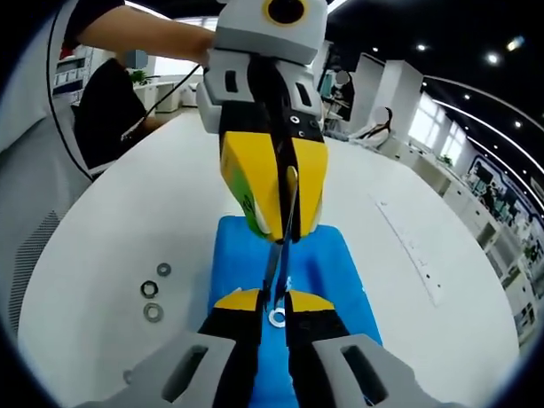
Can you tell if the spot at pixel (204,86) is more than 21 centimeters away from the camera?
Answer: no
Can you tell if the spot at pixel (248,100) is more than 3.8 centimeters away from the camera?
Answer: yes
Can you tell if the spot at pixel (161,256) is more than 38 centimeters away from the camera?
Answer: no
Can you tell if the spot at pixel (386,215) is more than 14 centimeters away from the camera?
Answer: yes
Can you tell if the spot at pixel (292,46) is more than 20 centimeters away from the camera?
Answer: no
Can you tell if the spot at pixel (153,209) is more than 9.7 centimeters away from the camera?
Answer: yes
